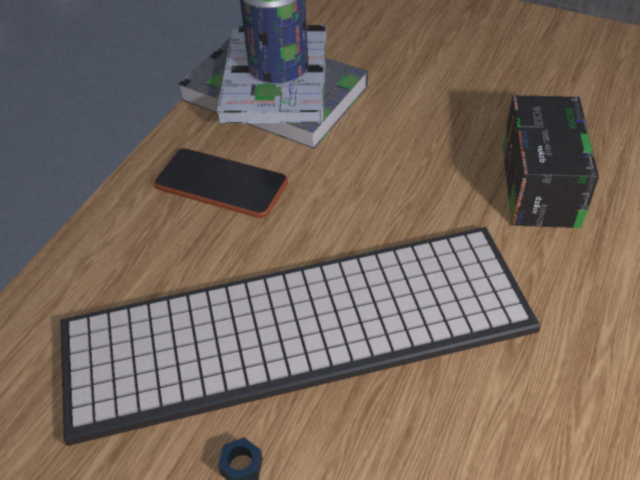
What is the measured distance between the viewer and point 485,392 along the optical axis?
2.162 feet

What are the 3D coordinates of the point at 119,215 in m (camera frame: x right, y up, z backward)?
(-0.220, 0.027, -0.818)

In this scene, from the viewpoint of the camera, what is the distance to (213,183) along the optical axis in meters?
0.835

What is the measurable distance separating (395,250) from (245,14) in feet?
1.049

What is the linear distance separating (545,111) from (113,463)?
0.552 m

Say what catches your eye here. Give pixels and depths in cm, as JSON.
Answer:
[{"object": "phone", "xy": [222, 182], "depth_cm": 83.5}, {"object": "keyboard", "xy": [285, 332], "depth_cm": 68.8}]

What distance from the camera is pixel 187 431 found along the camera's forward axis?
2.112 feet

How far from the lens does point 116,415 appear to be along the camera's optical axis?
640mm

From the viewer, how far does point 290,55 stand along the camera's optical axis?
86.5 centimetres

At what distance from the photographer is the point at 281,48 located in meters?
0.854

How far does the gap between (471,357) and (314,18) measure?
0.589m

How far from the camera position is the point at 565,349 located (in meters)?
0.686

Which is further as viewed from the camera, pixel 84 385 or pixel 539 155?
pixel 539 155

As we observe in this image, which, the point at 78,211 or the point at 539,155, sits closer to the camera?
the point at 539,155

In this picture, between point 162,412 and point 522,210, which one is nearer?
point 162,412

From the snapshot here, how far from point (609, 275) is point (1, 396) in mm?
588

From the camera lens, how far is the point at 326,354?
0.671 metres

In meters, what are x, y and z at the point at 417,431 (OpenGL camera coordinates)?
(0.083, -0.163, -0.636)
